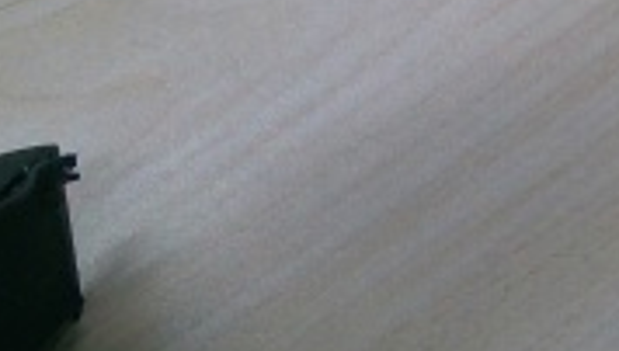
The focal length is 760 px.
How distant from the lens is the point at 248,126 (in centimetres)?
10.9

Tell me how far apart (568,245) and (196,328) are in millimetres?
50

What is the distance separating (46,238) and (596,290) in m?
0.067

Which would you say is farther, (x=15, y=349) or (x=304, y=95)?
(x=304, y=95)

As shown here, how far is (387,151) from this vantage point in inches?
4.17

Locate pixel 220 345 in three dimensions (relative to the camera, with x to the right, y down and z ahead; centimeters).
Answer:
(-1.1, 2.1, 9.7)

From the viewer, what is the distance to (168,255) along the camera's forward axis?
0.337 feet

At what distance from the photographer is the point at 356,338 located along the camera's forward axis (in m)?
0.096

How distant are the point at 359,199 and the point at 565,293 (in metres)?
0.030

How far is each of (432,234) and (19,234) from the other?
5.1 centimetres

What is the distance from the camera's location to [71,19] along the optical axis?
0.119 meters

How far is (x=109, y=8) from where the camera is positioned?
0.119 metres

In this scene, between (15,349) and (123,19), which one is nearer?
(15,349)

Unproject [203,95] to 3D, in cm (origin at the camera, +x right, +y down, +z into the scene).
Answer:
(-1.5, -1.2, 11.2)

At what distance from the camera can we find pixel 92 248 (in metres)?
0.104

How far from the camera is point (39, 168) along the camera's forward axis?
83 millimetres

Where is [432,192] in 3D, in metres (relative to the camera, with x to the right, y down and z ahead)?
(0.017, 0.002, 0.103)

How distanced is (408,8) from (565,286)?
0.157 ft

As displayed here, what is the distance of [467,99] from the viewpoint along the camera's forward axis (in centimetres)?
10.8

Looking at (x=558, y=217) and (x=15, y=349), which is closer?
(x=15, y=349)
